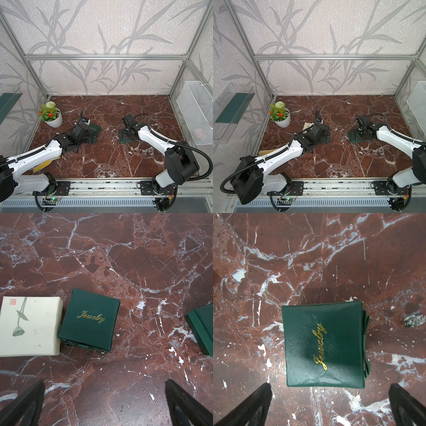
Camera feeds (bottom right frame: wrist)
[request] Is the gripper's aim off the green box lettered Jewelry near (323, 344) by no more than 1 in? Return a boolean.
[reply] True
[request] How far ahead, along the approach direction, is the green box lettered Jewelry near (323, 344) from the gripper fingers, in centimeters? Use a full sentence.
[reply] Counting only the direction the gripper points, the green box lettered Jewelry near (323, 344) is ahead of the jaw tips by 3.5 cm.
